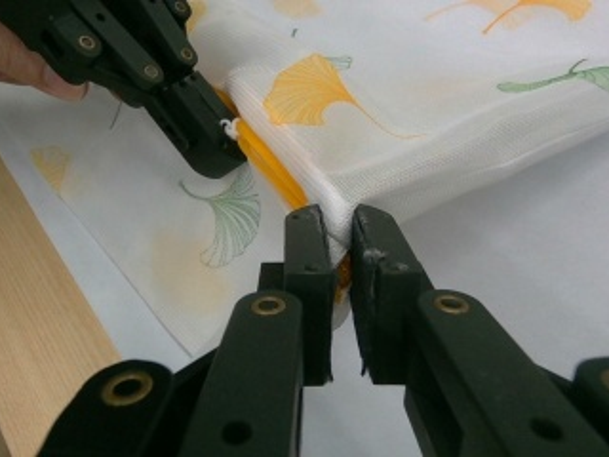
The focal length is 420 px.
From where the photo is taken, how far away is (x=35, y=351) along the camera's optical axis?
21.2 centimetres

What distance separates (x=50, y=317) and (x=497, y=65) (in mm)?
267

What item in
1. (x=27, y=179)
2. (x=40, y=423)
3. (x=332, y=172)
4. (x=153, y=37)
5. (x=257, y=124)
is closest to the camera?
(x=332, y=172)

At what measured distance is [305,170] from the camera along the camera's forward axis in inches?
4.77

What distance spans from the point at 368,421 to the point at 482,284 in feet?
0.231

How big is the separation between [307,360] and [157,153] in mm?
184

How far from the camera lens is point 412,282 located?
2.99 inches

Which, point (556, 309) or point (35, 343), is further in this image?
point (35, 343)

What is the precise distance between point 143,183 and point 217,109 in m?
0.080

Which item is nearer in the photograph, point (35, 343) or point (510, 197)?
point (510, 197)

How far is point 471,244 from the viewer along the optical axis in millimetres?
175

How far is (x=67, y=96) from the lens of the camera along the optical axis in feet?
0.557

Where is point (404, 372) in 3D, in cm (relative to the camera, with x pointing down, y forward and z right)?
(2.8, 7.9, 1.9)

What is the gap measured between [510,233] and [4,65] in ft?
0.707

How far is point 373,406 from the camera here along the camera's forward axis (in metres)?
0.155

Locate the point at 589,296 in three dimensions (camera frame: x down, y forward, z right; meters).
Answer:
(0.026, 0.158, 0.111)

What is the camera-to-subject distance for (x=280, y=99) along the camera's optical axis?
0.475 ft

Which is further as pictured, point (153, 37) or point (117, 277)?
point (117, 277)

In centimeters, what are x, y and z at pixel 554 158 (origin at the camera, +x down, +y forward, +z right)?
(-3.1, 18.4, 11.3)

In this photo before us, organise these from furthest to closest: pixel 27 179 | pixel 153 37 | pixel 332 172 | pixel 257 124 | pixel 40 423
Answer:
pixel 27 179 → pixel 40 423 → pixel 153 37 → pixel 257 124 → pixel 332 172

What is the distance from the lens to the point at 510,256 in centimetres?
17.0

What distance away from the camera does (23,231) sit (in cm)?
24.4

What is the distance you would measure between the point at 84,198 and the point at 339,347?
0.161 meters
